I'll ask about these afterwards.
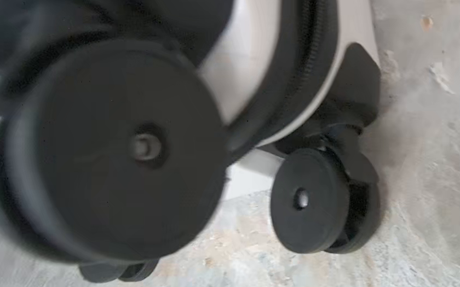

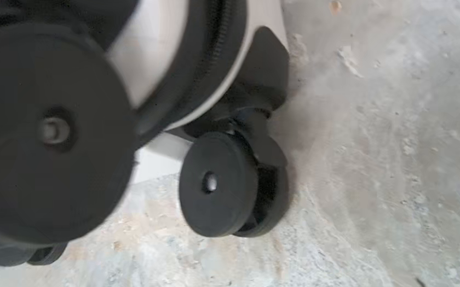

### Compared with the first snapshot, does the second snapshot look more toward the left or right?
Right.

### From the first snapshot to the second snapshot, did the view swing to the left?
No.

